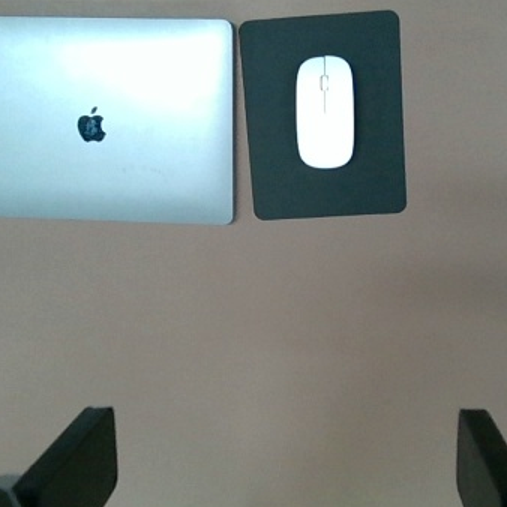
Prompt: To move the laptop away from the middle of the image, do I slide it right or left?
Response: left

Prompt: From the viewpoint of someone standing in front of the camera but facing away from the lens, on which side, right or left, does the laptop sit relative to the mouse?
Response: left

